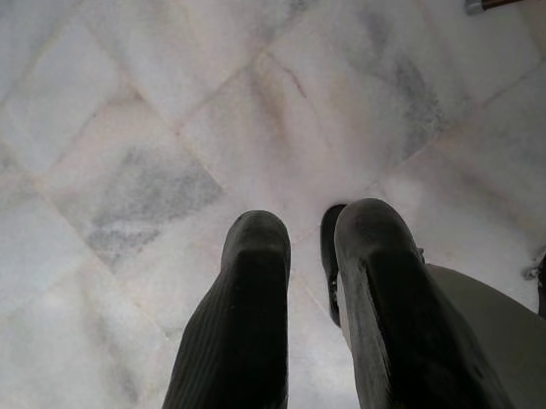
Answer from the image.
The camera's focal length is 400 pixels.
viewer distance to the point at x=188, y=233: 0.661m
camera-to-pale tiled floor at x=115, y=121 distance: 0.670m
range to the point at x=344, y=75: 0.613m
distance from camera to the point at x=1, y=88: 0.699m
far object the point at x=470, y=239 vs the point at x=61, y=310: the point at x=61, y=310
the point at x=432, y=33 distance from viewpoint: 0.592m
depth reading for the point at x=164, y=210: 0.666m
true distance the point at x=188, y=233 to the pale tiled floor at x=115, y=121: 0.222m
